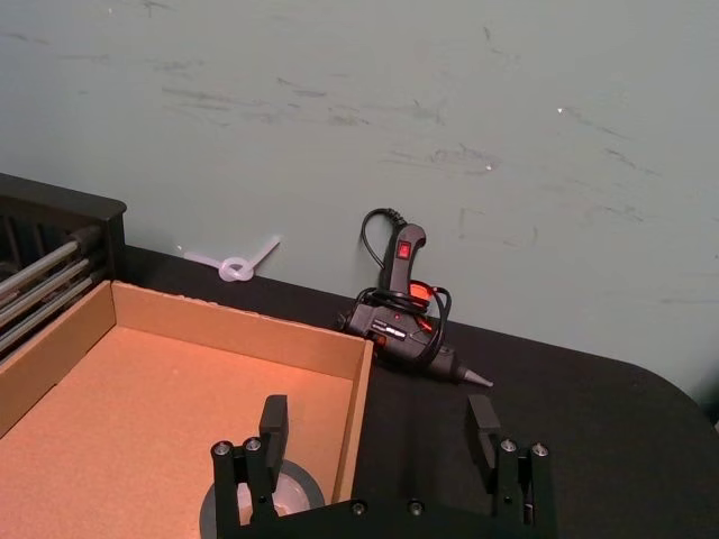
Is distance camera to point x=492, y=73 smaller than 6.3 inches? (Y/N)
N
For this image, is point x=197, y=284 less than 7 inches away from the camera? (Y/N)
N
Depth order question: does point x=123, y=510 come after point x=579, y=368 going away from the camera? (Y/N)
N
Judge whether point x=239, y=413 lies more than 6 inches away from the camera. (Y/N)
Y
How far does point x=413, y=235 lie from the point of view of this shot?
It's 14.7 inches away.
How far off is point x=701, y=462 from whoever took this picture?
Roughly 13.2 inches from the viewpoint.
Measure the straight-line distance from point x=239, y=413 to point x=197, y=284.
Looks like 6.4 inches.
